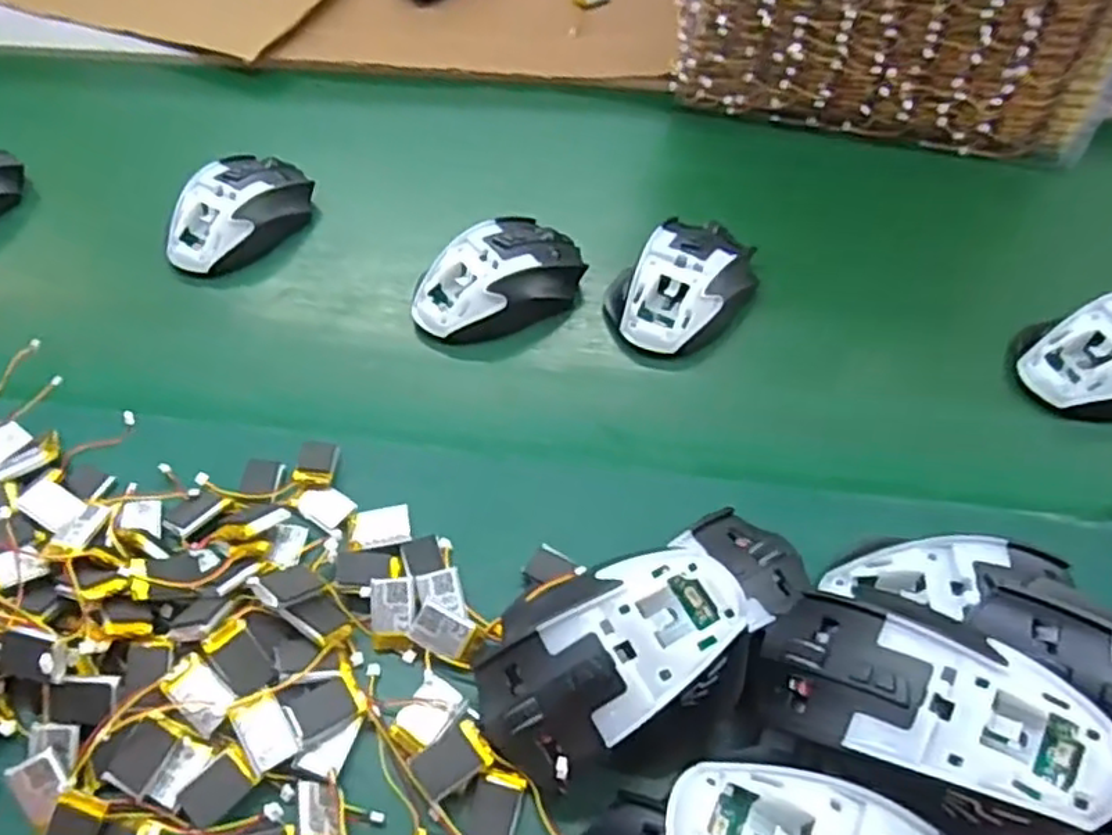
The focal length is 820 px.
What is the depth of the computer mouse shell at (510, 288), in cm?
52.4
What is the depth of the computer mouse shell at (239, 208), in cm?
57.4
